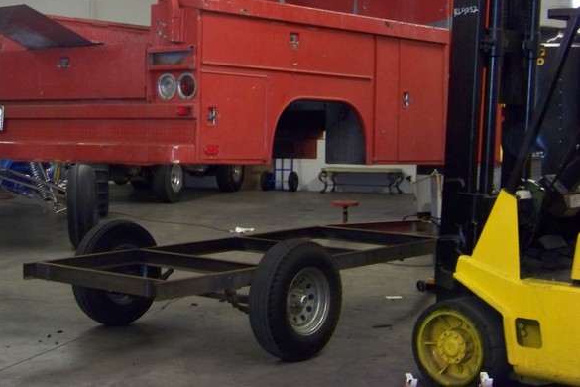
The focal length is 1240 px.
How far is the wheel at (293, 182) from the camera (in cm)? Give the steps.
Edge pixels: (293, 170), (293, 191)
Physical span: about 33.0 cm
Apparent span = 191 - 170 = 21 px
Distance = focal length * physical span / apparent span = 1240 * 33.0 / 21 = 1948.6 cm
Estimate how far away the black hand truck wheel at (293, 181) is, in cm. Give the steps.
Edge pixels: (293, 170), (293, 191)
Physical span: about 33.0 cm
Apparent span = 191 - 170 = 21 px
Distance = focal length * physical span / apparent span = 1240 * 33.0 / 21 = 1948.6 cm
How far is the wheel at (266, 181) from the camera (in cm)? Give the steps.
Edge pixels: (267, 170), (267, 190)
Physical span: about 32.0 cm
Apparent span = 190 - 170 = 20 px
Distance = focal length * physical span / apparent span = 1240 * 32.0 / 20 = 1984.0 cm
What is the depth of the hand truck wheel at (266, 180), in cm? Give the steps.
Edge pixels: (266, 170), (266, 190)
Physical span: about 32.4 cm
Apparent span = 190 - 170 = 20 px
Distance = focal length * physical span / apparent span = 1240 * 32.4 / 20 = 2008.8 cm
